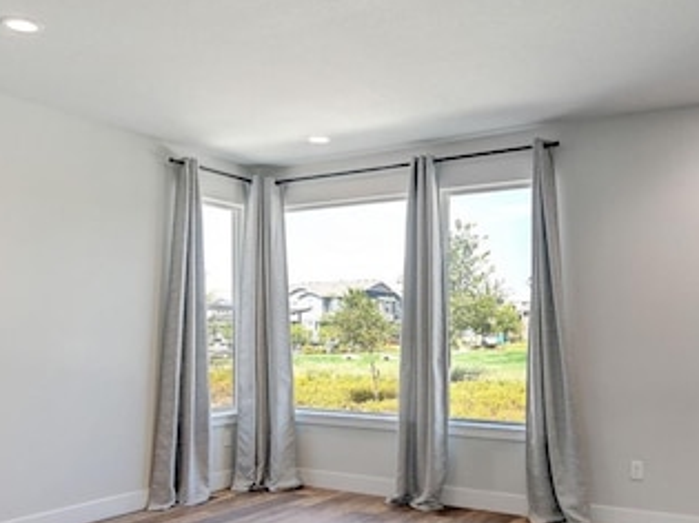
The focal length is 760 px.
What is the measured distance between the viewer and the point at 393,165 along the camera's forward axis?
19.0ft

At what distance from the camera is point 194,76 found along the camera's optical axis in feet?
13.7

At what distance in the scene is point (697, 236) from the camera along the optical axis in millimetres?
4612

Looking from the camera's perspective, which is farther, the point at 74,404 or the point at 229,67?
the point at 74,404

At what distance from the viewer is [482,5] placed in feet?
10.8

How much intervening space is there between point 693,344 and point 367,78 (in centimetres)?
249

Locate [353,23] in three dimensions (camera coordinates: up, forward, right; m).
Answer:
(1.03, 3.48, 0.02)

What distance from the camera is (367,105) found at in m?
4.69

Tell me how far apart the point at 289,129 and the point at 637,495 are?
3266mm

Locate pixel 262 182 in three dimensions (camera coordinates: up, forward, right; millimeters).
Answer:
(622, 6284, -700)

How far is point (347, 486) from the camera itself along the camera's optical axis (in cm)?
580

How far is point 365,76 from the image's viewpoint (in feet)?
13.7

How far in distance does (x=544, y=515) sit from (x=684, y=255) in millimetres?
1828

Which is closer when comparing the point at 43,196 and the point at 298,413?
the point at 43,196

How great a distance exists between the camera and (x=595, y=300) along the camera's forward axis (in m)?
4.90

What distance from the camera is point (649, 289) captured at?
4.73 metres

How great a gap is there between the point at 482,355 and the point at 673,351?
1279mm

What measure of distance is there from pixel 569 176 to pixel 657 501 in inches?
84.1

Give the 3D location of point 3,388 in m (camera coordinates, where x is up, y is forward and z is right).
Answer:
(-0.74, 4.37, -2.00)

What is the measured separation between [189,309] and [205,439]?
97cm

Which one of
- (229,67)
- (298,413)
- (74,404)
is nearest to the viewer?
(229,67)

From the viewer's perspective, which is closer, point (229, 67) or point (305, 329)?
point (229, 67)

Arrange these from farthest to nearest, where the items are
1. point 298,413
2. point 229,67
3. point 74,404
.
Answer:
1. point 298,413
2. point 74,404
3. point 229,67
